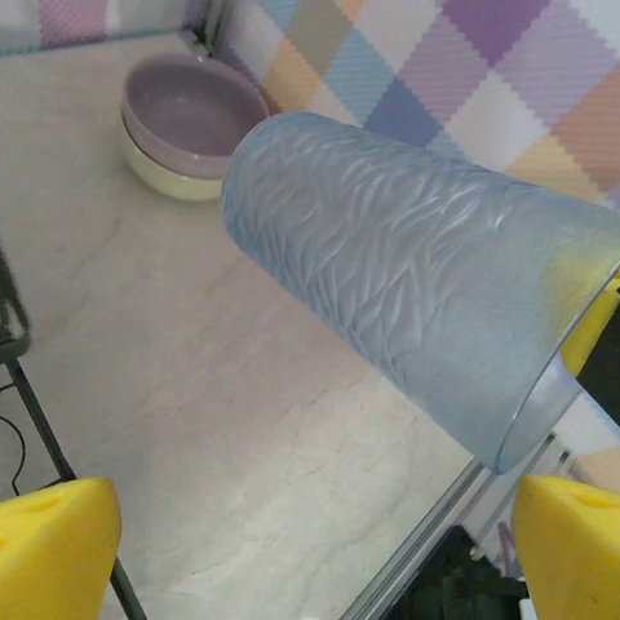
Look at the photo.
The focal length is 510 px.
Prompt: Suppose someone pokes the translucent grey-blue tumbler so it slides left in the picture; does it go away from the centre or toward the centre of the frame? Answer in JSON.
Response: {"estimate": "toward the centre"}

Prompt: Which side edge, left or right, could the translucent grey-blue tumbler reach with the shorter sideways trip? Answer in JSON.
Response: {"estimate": "right"}

